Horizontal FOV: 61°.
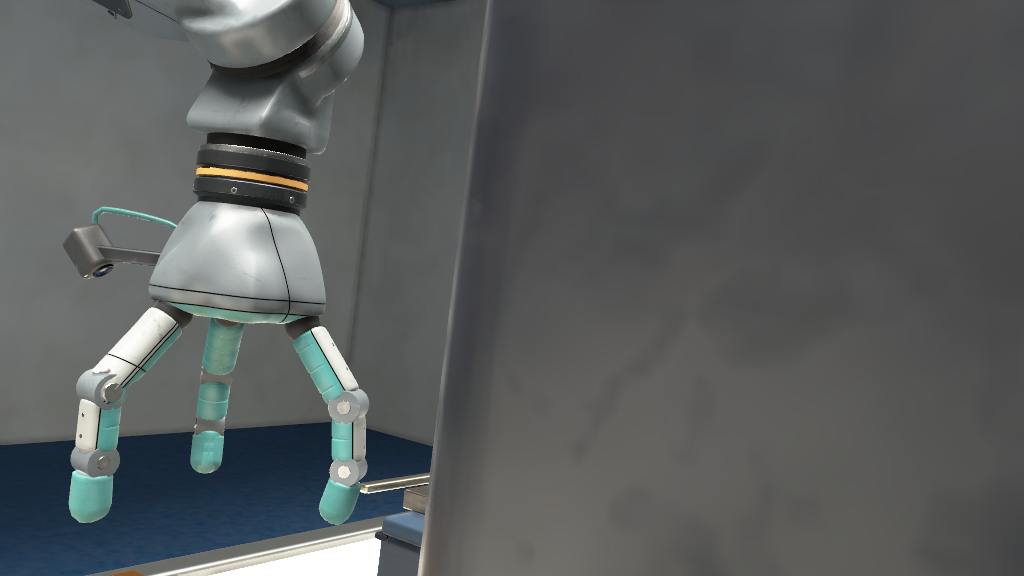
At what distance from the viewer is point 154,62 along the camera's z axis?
485.1cm

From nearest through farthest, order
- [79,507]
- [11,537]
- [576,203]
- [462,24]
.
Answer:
[576,203] < [79,507] < [11,537] < [462,24]

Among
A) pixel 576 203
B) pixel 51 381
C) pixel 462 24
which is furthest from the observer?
pixel 462 24

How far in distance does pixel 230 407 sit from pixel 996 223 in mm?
5673

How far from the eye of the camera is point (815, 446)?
20.2 centimetres

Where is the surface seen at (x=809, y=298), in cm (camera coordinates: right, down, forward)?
(7.0, 0.2, 20.5)

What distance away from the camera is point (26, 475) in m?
3.911

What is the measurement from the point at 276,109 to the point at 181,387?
16.864 ft

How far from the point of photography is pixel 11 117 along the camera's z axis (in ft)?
14.054

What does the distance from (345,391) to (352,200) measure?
580.7cm

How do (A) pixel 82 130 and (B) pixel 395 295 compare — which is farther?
(B) pixel 395 295

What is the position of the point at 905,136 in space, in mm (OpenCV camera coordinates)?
(89, -34, 195)

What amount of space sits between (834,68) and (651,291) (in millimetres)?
70

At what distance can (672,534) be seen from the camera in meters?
0.221

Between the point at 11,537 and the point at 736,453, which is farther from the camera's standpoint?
the point at 11,537

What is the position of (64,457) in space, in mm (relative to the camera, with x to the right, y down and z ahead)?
(-2228, 844, 4304)

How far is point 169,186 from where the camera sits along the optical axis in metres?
4.996

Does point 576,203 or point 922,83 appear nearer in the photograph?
point 922,83

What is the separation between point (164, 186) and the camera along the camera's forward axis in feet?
16.310

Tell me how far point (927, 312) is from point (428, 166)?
19.107ft

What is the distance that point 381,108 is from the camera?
6.226 metres

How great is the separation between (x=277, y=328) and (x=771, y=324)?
225.94 inches

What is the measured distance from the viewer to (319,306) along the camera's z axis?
0.461m
